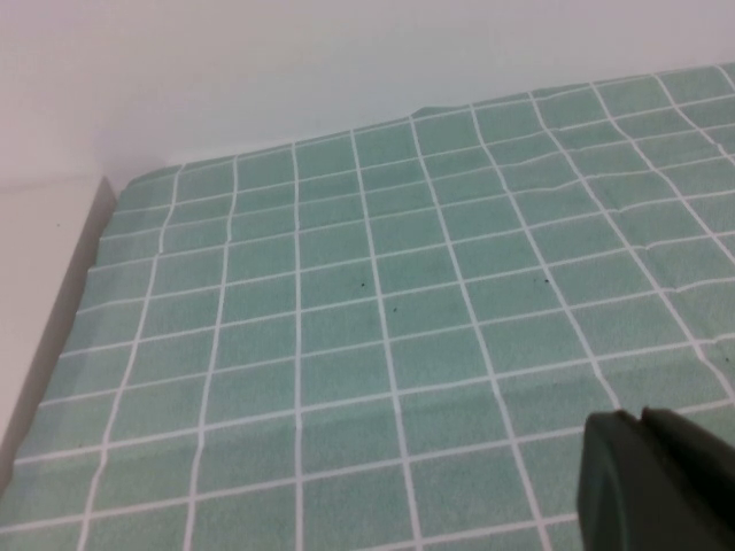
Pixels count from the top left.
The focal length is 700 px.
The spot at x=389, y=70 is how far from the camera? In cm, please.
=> 57.1
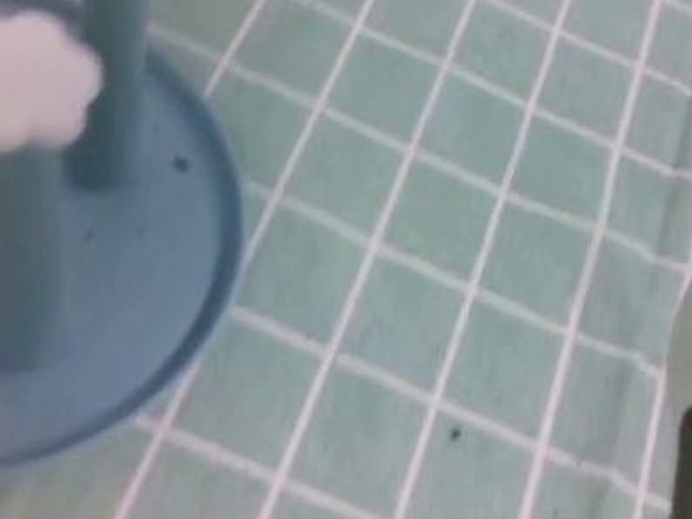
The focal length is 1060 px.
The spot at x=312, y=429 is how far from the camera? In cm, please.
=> 33.5
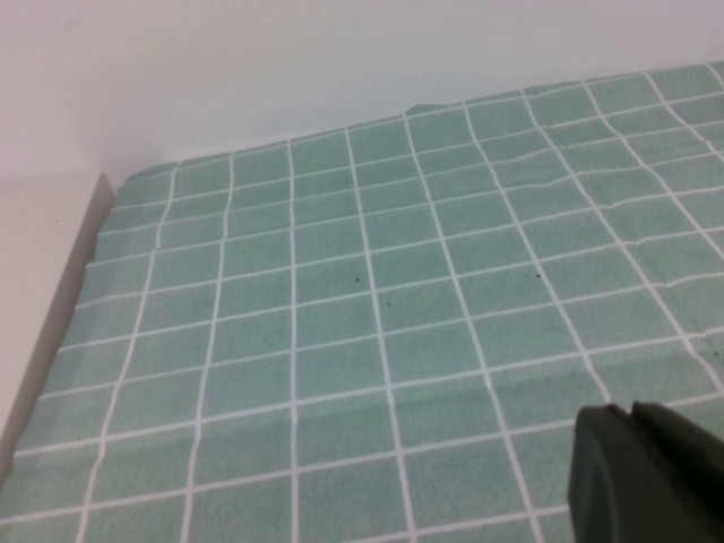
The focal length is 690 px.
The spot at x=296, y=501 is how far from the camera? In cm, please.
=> 30.9
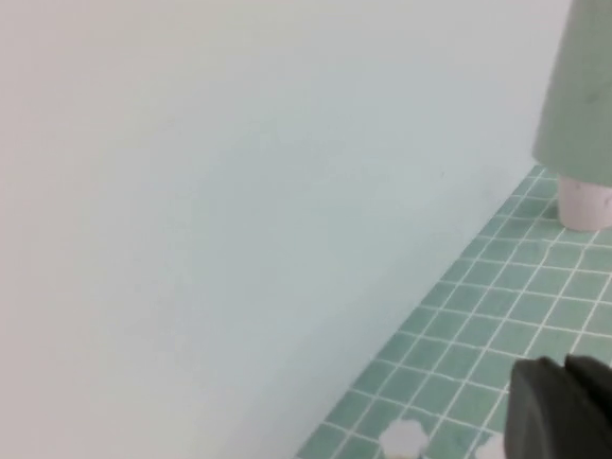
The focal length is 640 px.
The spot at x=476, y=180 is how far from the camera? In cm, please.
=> 76.1
